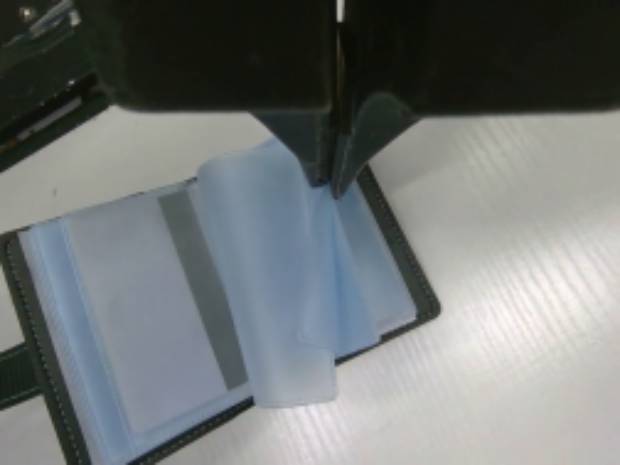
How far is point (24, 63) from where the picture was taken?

about 271 millimetres

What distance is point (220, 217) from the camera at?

about 146 millimetres

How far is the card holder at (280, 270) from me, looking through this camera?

about 140 millimetres

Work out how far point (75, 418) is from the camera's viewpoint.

about 135 millimetres

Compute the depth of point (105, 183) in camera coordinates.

about 227 millimetres

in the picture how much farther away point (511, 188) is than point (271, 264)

about 33 millimetres

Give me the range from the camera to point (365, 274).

about 168 millimetres

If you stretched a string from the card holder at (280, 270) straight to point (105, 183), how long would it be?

about 149 millimetres

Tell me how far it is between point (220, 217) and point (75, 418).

about 89 millimetres

